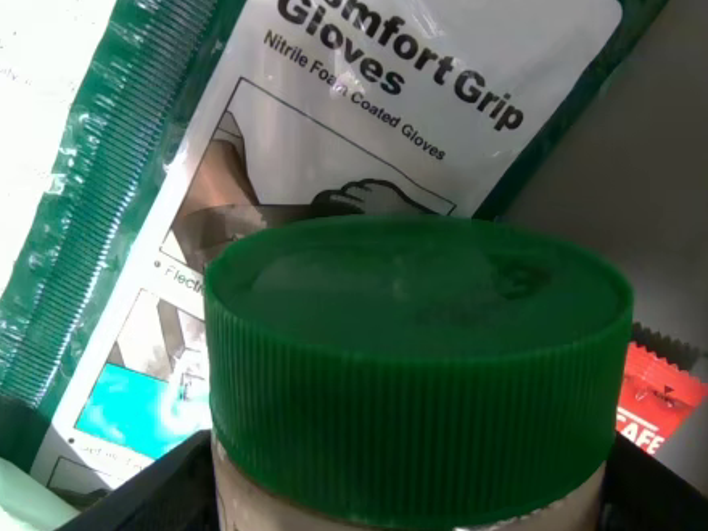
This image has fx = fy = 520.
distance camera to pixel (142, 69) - 4 in
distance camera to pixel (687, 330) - 4 in
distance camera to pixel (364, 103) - 4 in
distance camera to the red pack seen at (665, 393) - 5 in
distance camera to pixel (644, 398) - 5 in
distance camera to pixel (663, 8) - 4 in
